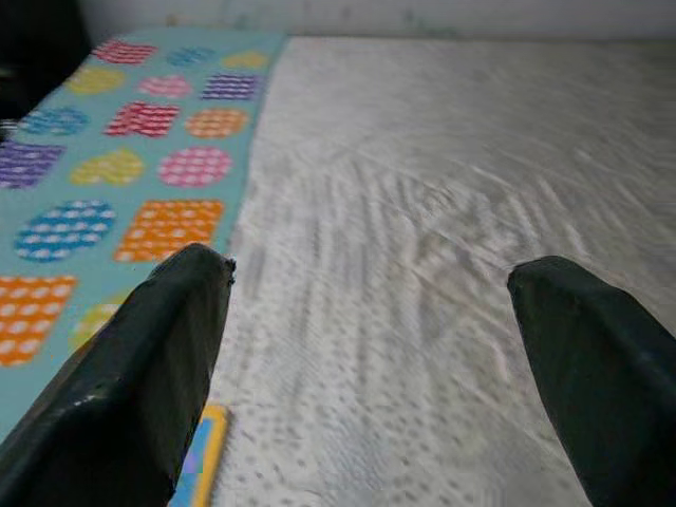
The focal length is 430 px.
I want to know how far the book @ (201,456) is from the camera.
Around 38.3 cm.
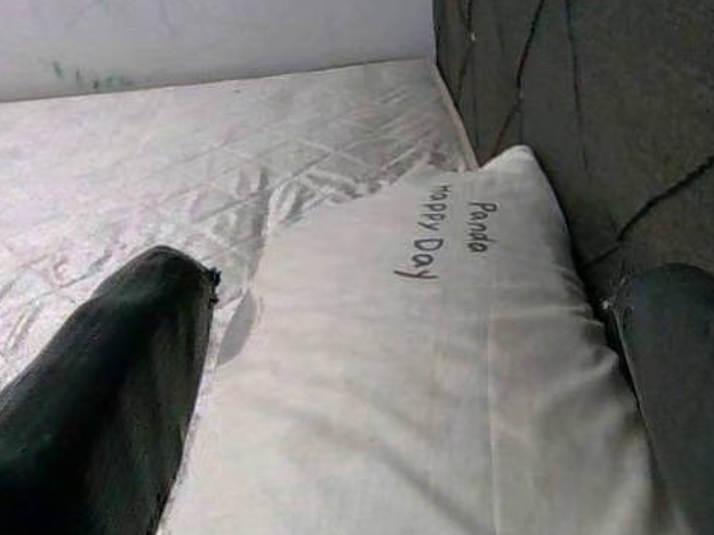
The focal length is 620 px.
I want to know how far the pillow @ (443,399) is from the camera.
Around 34.4 cm.
